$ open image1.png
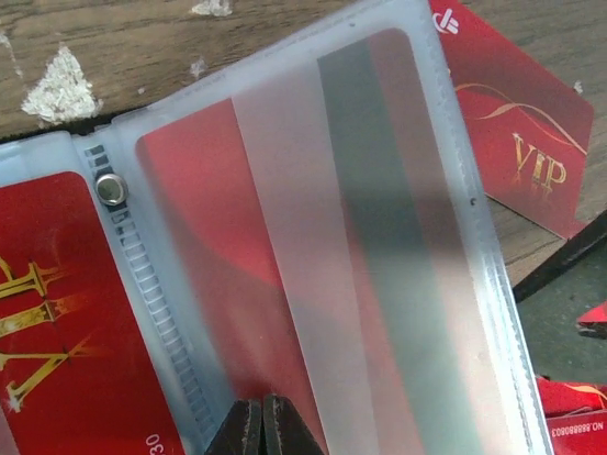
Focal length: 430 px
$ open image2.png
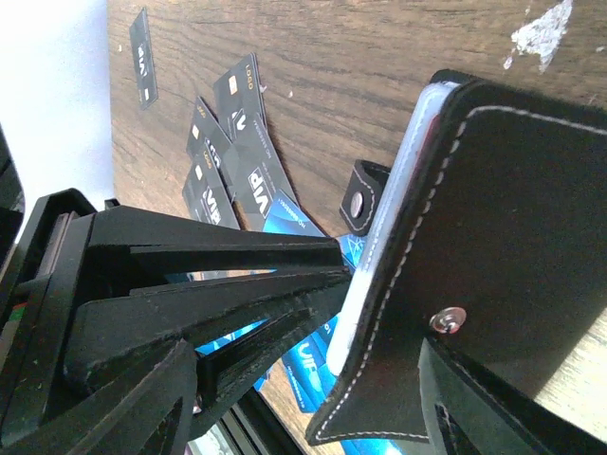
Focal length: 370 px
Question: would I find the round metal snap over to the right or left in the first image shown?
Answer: left

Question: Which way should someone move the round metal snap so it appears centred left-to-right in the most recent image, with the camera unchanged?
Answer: left

